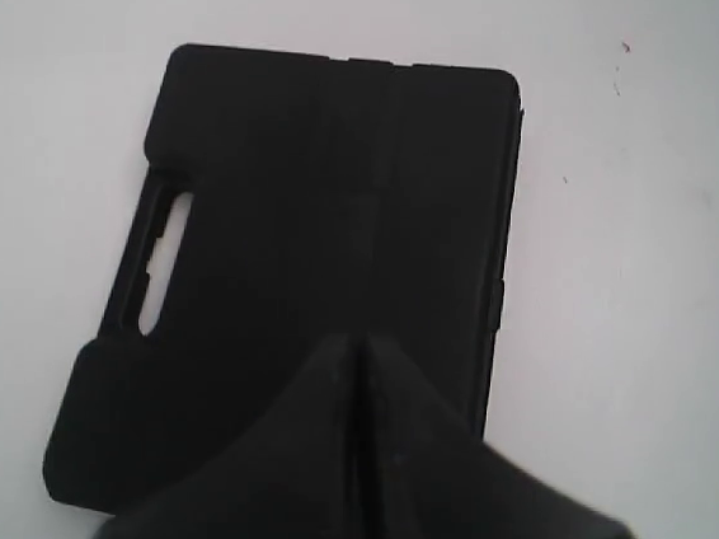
**What's the spatial distance between the case at (323, 206) and the spot at pixel (225, 371)?
[1] 101 millimetres
[2] 310 millimetres
[3] 544 millimetres
[4] 177 millimetres**
[1] 101 millimetres

**The case at (323, 206) — depth?
[1] 341 millimetres
[2] 525 millimetres
[3] 810 millimetres
[4] 1248 millimetres**
[1] 341 millimetres

**Checking: how far is the spot at pixel (288, 159) from my camera right now?
[1] 760 millimetres
[2] 350 millimetres**
[2] 350 millimetres

**What's the distance from my viewpoint to the spot at pixel (393, 231)?
[1] 332 millimetres
[2] 167 millimetres**
[1] 332 millimetres

**What's the distance from my viewpoint to the spot at pixel (14, 103)?
[1] 728 millimetres
[2] 450 millimetres**
[2] 450 millimetres

**Could you estimate how far the spot at pixel (174, 467) is from the camera?
[1] 317 millimetres
[2] 619 millimetres**
[1] 317 millimetres

**Which one is closer up, the spot at pixel (328, 19) or the spot at pixel (225, 371)?
[1] the spot at pixel (328, 19)
[2] the spot at pixel (225, 371)**
[2] the spot at pixel (225, 371)

**Camera-to-spot at pixel (305, 164) range?
[1] 85 millimetres
[2] 705 millimetres
[3] 348 millimetres
[4] 172 millimetres**
[3] 348 millimetres

